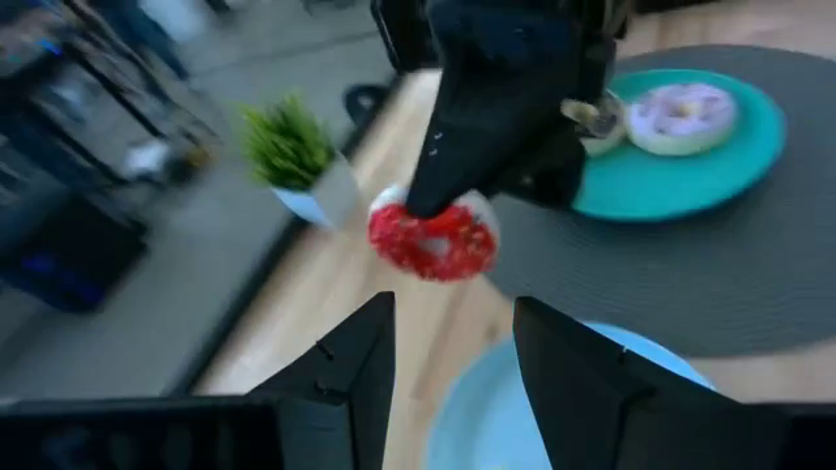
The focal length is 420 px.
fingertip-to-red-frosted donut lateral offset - left: 7 mm
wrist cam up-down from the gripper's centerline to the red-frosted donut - up: 4 mm
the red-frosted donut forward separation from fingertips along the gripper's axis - 45 mm
